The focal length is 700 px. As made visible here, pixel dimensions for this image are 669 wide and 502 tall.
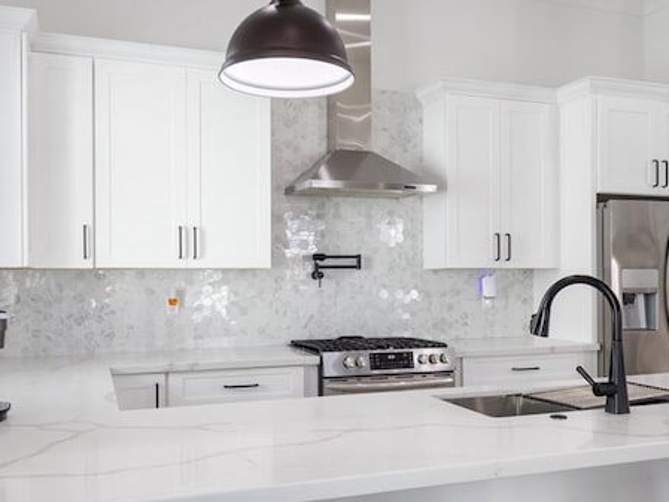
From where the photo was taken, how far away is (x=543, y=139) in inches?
173

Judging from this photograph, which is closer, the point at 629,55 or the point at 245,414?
the point at 245,414

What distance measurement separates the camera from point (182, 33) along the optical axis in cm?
406

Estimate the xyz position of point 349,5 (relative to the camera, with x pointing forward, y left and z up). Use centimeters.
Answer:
(414, -9, 144)

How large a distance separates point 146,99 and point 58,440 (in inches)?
91.2

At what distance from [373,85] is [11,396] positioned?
288 cm

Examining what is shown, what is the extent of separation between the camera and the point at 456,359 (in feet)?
12.7

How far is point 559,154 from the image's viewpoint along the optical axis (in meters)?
4.41

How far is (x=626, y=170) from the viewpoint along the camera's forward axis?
420 cm

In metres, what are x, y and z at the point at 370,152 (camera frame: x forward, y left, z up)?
(4.05, -0.21, 0.57)

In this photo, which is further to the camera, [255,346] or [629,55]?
[629,55]

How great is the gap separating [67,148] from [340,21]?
1.71 m

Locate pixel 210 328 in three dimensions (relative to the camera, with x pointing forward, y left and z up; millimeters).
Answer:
(4039, 707, -445)

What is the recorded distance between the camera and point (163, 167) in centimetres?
359

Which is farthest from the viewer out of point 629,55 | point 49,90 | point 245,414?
point 629,55

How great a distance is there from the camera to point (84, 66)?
11.4 feet

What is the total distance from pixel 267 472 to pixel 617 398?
1025mm

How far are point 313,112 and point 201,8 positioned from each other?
34.2 inches

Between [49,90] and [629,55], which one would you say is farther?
[629,55]

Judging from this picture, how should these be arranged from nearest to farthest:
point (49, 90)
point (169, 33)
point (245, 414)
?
point (245, 414) → point (49, 90) → point (169, 33)

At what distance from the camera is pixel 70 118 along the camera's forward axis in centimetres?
345

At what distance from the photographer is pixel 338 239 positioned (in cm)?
431

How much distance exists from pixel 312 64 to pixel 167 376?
1.79 metres
